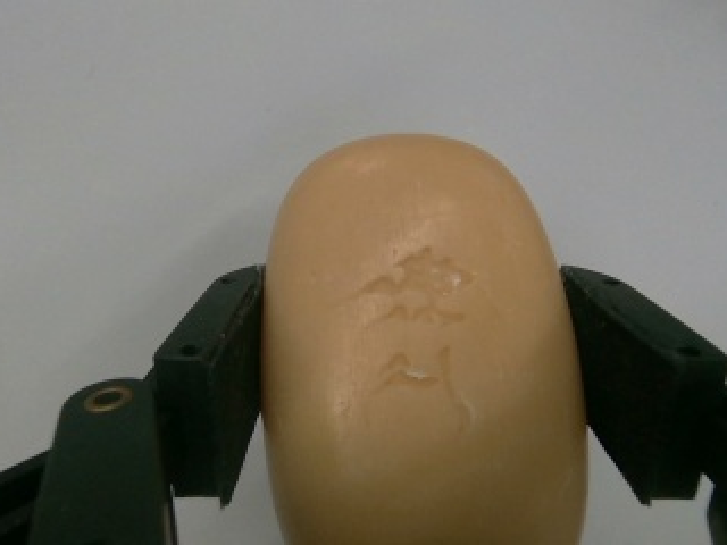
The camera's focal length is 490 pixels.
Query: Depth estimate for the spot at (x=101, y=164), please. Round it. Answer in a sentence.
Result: By my estimate, the spot at (x=101, y=164) is 7 inches from the camera.
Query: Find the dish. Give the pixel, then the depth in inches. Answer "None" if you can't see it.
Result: None
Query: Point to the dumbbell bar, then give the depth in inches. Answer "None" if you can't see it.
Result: None
